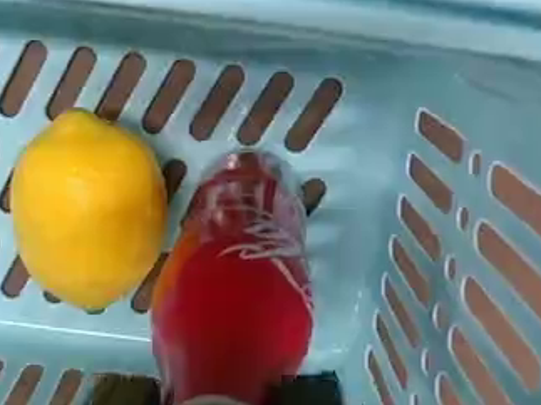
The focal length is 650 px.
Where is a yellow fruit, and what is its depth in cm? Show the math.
Pixel: (89, 186)
Edge pixels: (40, 284), (133, 136)
Span in pixels = √((133 − 40)² + (284 − 136)²) = 175 px
Actual span ≈ 7.1 cm
Distance from the camera = focal length × actual span / span in pixels = 650 × 7.1 / 175 = 26.4 cm
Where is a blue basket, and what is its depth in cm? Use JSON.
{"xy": [531, 159], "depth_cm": 17.1}
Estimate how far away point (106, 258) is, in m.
0.257
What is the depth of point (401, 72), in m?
0.278
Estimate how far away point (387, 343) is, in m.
0.286
